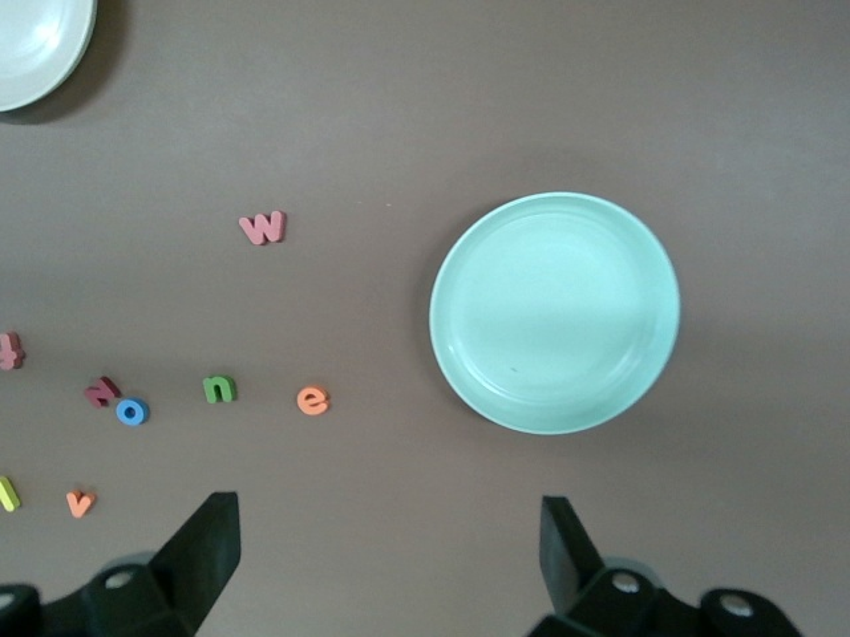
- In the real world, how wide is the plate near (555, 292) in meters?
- Approximately 0.198 m.
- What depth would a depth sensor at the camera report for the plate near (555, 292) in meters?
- Its depth is about 0.425 m.
